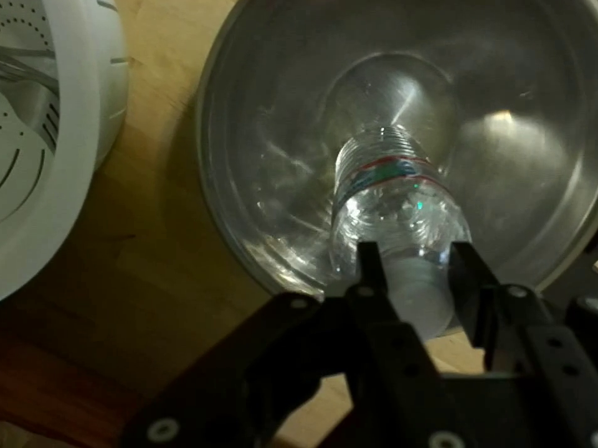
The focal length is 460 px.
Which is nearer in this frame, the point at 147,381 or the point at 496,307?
the point at 496,307

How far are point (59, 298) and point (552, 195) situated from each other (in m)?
0.398

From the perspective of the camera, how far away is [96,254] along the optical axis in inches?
15.50

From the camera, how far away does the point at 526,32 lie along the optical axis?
0.242 m

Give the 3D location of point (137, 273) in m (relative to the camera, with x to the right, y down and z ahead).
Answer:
(-0.135, 0.042, 0.396)

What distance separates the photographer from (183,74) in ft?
1.097

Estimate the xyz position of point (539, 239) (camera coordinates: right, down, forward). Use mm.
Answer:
(139, 9, 255)

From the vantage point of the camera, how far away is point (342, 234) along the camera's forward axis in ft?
0.629

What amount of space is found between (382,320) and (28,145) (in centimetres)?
32.9

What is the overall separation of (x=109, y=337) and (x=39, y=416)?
16.8cm

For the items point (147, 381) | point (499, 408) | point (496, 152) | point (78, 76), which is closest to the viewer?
point (499, 408)

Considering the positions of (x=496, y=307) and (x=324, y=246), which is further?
(x=324, y=246)

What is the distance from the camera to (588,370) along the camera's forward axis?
3.34 inches

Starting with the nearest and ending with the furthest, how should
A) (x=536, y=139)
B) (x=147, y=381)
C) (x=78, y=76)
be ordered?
(x=78, y=76), (x=536, y=139), (x=147, y=381)

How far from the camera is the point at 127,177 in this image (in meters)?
0.366

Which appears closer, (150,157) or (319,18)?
(319,18)

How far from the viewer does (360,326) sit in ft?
0.342

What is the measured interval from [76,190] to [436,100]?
234 mm

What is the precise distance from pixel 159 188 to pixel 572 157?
287mm

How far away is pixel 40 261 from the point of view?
22.1 centimetres

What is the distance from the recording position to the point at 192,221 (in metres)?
0.373

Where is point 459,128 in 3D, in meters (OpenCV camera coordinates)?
(0.114, -0.068, 0.319)

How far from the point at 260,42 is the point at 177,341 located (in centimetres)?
28.0
